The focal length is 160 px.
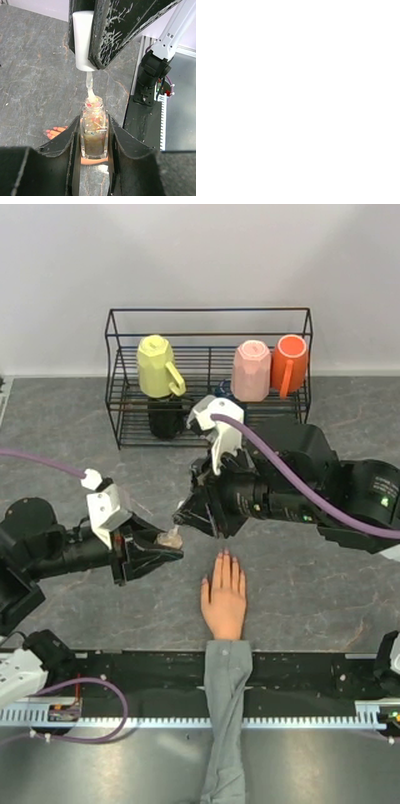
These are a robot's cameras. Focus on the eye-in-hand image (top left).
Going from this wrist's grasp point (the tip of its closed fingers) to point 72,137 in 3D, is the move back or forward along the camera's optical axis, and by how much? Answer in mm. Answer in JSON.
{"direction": "back", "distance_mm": 55}

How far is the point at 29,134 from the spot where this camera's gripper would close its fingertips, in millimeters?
349

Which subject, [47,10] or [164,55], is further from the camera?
[47,10]

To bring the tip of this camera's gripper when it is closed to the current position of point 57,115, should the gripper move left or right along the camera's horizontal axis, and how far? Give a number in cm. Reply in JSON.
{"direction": "left", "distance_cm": 11.9}

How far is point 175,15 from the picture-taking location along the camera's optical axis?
15.36 inches

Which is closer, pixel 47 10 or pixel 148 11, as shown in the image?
pixel 148 11

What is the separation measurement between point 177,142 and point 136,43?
1.535 feet

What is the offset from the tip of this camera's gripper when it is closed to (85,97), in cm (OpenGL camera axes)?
(-4.0, 2.1, -38.0)

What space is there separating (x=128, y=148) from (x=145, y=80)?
0.498 meters

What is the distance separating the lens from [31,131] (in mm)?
440

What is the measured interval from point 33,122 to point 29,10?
610 millimetres

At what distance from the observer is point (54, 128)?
1.454ft

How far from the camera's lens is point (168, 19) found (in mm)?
697

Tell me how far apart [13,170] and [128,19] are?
0.085m

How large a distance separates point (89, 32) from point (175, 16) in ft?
1.314

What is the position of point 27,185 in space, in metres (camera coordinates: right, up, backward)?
(-0.016, -0.020, -0.037)

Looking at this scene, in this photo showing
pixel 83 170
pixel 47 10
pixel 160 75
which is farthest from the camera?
pixel 47 10

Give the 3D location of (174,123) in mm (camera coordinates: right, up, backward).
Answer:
(248, -81, -517)

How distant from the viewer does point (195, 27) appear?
0.683m

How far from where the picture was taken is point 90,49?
8.5 cm

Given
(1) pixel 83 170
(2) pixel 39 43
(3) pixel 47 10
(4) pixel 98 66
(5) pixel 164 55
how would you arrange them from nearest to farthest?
(4) pixel 98 66
(1) pixel 83 170
(5) pixel 164 55
(2) pixel 39 43
(3) pixel 47 10

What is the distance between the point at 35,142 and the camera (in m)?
0.424

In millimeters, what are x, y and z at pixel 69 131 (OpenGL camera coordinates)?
(-19, -22, -106)

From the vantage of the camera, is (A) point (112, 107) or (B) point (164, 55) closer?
(B) point (164, 55)

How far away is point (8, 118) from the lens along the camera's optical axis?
45.2cm

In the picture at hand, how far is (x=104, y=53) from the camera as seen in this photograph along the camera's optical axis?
0.087 m
